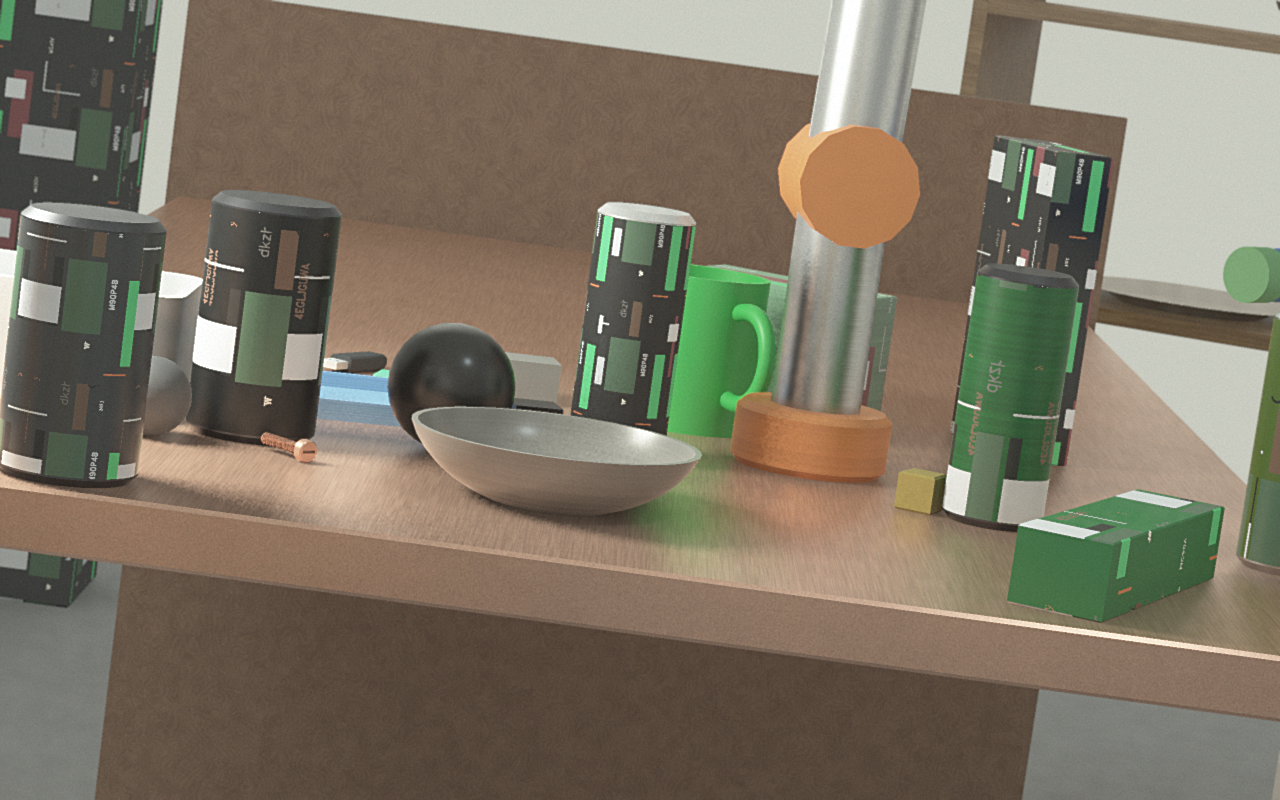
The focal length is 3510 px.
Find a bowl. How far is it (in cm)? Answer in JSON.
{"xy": [548, 473], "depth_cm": 165.4}
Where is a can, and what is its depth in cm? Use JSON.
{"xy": [633, 315], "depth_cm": 186.2}
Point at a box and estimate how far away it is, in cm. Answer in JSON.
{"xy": [1114, 554], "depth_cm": 160.1}
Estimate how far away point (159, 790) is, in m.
3.037
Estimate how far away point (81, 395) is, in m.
1.579
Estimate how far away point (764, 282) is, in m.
2.021
